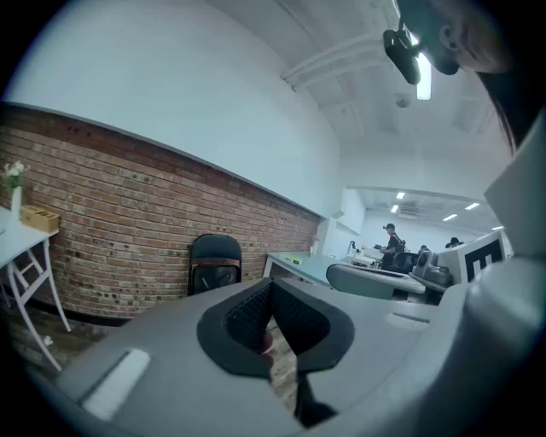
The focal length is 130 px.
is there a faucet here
Nope
